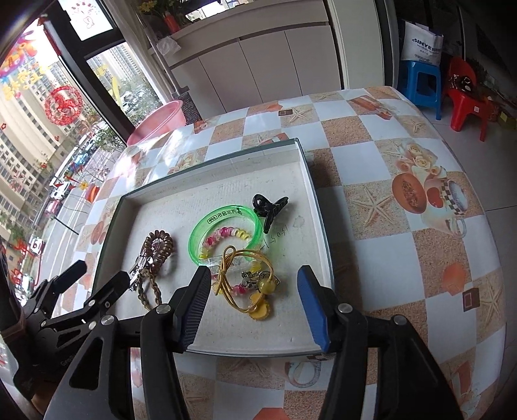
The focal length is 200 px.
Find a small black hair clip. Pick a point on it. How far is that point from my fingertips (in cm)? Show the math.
Where the fingertips would meet: at (254, 275), depth ≈ 12.9 cm
Small black hair clip: at (262, 207), depth ≈ 18.9 cm
Ahead = object depth - fingertip depth = 18.9 - 12.9 = 6.0 cm
Right of the fingertips ≈ 0.8 cm
Down from the fingertips ≈ -4.9 cm
Straight-line distance = √(ahead² + right² + down²) = √(6.0² + 0.8² + (-4.9)²) = 7.8 cm
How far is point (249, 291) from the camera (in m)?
0.167
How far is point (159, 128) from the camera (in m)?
0.775
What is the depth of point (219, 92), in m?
1.183
